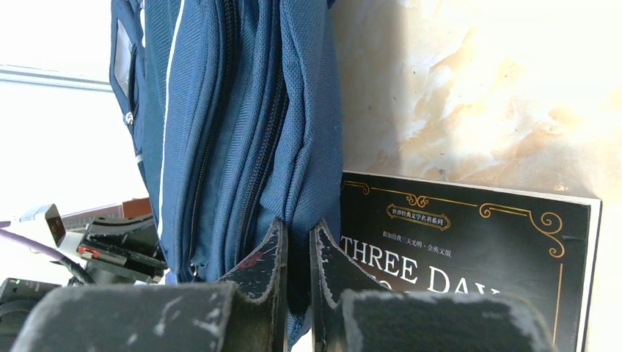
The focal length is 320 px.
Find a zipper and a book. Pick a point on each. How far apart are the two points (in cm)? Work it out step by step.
Zipper: at (282, 99), depth ≈ 13.3 cm
Book: at (441, 237), depth ≈ 15.8 cm
Difference across the image ≈ 10.0 cm
Depth difference = 15.8 − 13.3 = 2.5 cm
Straight-line distance = √(difference across the image² + depth difference²) = √(10.0² + 2.5²) = 10.3 cm
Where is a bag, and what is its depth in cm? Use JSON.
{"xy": [225, 80], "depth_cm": 13.7}
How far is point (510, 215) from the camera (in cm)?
13.1
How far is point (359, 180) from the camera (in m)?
0.207
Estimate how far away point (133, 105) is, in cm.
34.6
